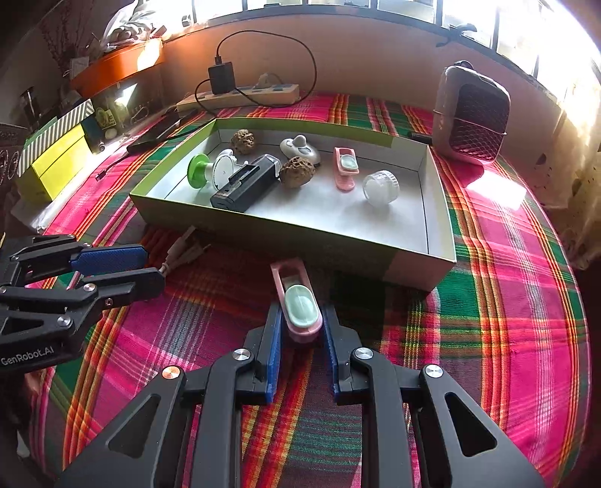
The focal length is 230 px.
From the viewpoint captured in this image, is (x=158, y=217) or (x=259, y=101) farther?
(x=259, y=101)

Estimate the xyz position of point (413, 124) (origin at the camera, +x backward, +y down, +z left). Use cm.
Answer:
(-31.9, -22.1, -19.9)

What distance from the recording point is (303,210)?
7.06 inches

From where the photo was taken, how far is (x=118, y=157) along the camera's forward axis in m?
0.283

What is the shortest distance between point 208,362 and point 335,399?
79mm

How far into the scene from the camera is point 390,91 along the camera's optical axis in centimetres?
38.1

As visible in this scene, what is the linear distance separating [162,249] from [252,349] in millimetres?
124

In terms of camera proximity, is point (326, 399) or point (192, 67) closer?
point (326, 399)

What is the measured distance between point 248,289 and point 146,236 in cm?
11.2

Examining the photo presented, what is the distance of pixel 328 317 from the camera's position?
0.104m

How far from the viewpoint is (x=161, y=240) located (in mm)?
166

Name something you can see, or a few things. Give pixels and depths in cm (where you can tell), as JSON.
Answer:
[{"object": "green-edged box", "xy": [425, 263], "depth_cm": 11.4}, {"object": "plaid cloth", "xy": [507, 300]}, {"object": "clear round jar", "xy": [380, 188]}]

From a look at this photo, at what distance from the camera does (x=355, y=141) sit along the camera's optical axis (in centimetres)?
21.2

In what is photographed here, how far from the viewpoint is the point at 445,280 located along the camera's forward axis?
0.460ft

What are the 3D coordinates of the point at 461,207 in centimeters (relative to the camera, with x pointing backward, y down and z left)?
(-18.4, -4.3, -16.0)

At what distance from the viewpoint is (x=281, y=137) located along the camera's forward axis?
0.232m

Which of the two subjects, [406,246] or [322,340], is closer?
[322,340]

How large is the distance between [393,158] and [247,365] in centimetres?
22.6
